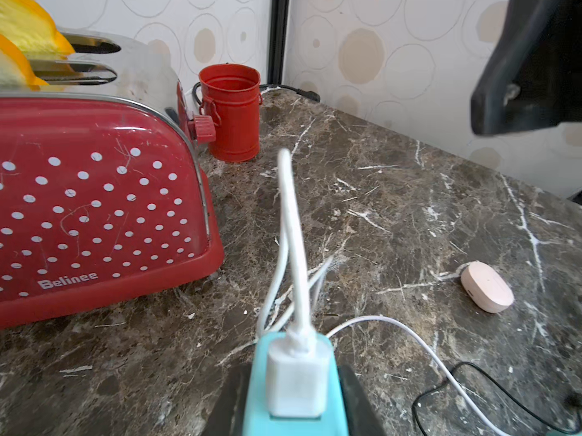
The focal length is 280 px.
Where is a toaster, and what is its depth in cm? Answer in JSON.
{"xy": [56, 214], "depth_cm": 20.5}
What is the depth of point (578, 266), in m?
0.414
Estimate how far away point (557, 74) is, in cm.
12.1
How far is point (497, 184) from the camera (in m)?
0.529
